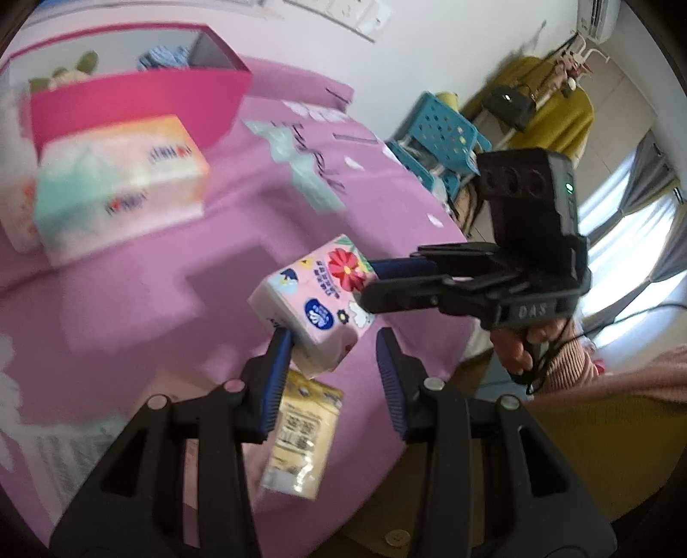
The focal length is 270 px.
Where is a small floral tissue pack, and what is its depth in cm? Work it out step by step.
Pixel: (317, 301)
Edges: (292, 263), (356, 343)
Size in pixels = sqrt((356 - 292)^2 + (343 - 263)^2) = 102 px
True size: about 5.0 cm
Depth = focal length * true size / size in pixels = 270 * 5.0 / 102 = 13.2 cm
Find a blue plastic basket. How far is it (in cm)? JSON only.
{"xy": [442, 133], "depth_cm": 68.8}
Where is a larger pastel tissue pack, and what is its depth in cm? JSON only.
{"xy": [115, 185], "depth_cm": 10.6}
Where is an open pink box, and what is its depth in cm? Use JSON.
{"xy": [141, 103], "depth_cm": 13.0}
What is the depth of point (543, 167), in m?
0.11
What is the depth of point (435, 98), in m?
0.65
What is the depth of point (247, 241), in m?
0.20
